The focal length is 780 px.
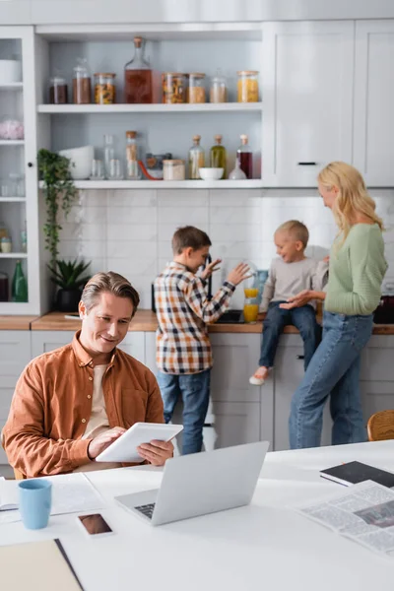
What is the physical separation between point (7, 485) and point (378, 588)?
924 millimetres

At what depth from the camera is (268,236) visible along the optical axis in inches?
174

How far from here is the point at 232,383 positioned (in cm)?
397

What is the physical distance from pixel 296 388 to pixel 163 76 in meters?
1.82

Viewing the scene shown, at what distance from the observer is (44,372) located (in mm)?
2199

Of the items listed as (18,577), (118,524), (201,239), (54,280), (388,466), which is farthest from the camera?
(54,280)

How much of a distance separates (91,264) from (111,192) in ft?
1.41

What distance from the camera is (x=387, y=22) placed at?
3.92 meters

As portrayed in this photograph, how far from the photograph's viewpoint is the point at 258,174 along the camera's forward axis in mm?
4379

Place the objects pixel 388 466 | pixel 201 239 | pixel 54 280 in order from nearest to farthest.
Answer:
pixel 388 466
pixel 201 239
pixel 54 280

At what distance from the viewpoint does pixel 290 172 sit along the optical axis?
4043mm

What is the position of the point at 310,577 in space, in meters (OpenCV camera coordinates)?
(0.21, 0.52, 1.45)

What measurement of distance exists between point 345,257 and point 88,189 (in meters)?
1.68

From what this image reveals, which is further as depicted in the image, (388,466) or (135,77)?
(135,77)

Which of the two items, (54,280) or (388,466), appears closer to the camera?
(388,466)

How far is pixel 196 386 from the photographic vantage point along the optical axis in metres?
3.81

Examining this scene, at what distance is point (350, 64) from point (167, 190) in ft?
3.96

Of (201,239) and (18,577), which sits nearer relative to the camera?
(18,577)

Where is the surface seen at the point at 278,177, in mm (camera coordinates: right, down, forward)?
(422, -612, 4055)

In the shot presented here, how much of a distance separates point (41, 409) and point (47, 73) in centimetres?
268

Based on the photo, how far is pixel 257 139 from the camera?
440cm

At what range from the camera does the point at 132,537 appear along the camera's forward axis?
1603 millimetres

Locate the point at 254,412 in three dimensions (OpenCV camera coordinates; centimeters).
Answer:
(29, 60, 399)
